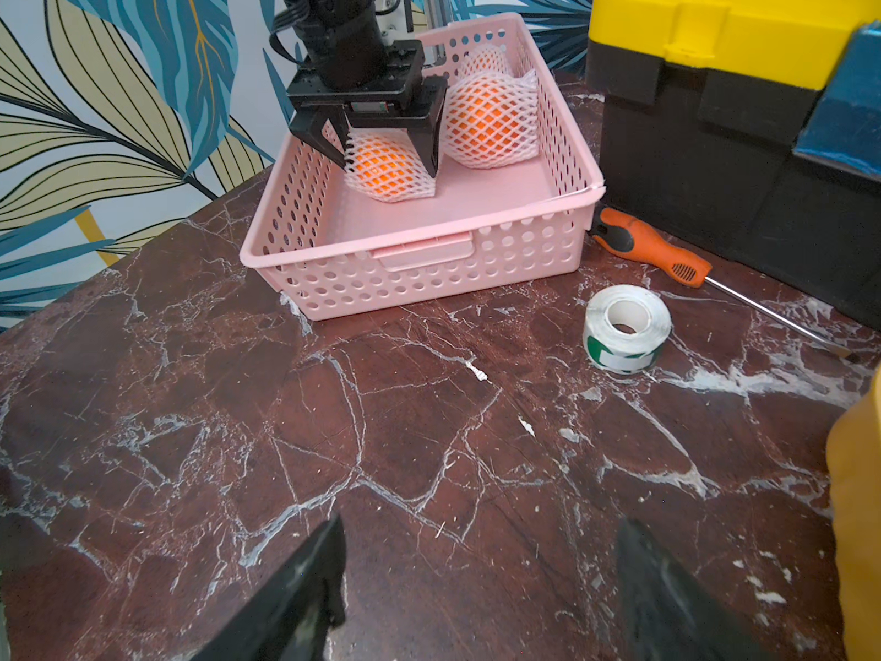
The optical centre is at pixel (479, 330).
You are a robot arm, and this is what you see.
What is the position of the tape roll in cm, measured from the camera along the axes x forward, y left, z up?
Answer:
(26.0, -10.3, 1.1)
